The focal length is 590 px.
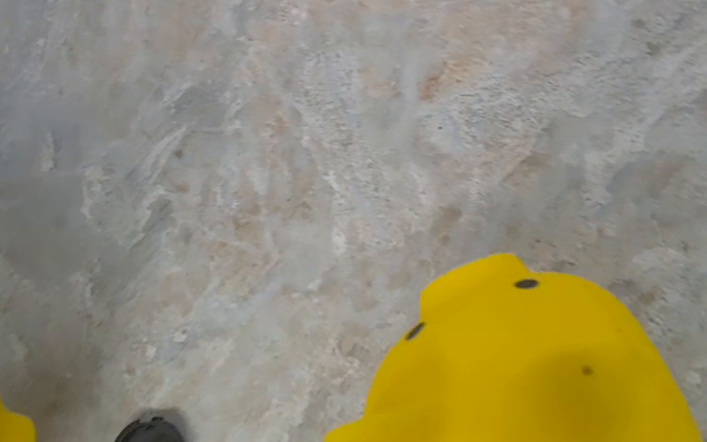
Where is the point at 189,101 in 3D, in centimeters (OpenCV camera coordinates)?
(-8.4, -6.1, 33.1)

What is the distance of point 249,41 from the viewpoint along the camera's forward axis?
324mm

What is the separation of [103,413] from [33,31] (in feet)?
0.68

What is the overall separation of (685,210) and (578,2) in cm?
10.4

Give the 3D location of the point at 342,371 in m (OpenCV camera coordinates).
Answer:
(-0.002, 0.060, 0.280)

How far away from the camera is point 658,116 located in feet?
0.79

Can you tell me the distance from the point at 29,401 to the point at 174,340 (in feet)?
0.26

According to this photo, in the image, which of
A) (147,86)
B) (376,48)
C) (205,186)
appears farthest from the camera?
(147,86)

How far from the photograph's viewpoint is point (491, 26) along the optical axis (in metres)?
0.28

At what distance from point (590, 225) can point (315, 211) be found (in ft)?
0.42

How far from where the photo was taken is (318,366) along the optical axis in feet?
0.93

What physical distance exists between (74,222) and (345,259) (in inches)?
5.92

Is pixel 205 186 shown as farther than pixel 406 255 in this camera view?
Yes

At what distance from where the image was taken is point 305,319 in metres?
0.29

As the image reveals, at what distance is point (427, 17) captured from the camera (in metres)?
0.29

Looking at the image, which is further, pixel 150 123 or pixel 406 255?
pixel 150 123

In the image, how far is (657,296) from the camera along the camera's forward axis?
23.4 centimetres

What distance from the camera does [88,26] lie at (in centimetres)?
36.4

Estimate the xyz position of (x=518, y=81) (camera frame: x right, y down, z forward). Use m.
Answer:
(0.078, -0.062, 0.267)

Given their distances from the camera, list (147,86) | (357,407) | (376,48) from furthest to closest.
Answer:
1. (147,86)
2. (376,48)
3. (357,407)

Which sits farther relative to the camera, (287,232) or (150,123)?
(150,123)

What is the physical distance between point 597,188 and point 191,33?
0.23 meters

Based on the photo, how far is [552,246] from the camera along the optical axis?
25.2 centimetres
